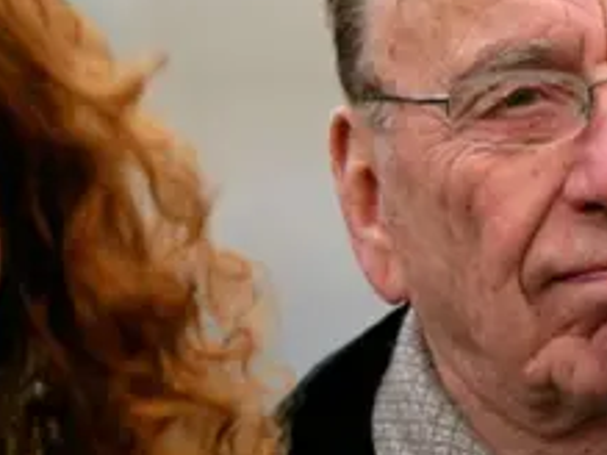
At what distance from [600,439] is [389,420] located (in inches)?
11.0

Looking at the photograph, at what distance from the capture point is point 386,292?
6.62m

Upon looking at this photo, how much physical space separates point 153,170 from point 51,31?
227 mm

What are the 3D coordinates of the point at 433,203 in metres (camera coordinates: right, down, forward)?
(0.12, -0.02, 6.42)

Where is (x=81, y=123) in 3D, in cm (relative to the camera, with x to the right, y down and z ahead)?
(-17, -8, 549)

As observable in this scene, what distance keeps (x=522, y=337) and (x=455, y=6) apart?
1.07 feet

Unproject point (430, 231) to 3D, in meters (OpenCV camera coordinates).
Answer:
(0.12, 0.00, 6.43)

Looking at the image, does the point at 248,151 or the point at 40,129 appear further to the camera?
the point at 248,151

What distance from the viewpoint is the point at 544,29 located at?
628 centimetres

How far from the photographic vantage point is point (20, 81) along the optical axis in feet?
17.6

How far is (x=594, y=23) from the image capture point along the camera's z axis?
6267 millimetres

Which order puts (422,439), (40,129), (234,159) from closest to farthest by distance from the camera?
(40,129), (422,439), (234,159)

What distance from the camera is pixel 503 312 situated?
6295 mm

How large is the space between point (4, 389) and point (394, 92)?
1.07m

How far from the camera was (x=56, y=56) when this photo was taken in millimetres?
5433

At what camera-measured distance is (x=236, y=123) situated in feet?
32.1

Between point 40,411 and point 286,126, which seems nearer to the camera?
point 40,411

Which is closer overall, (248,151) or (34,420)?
(34,420)

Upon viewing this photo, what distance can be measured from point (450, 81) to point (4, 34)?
108 centimetres

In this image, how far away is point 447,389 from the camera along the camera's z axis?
6508 mm

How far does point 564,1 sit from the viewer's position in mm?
6310

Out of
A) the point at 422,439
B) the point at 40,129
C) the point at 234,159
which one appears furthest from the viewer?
the point at 234,159

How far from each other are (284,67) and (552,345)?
3645mm
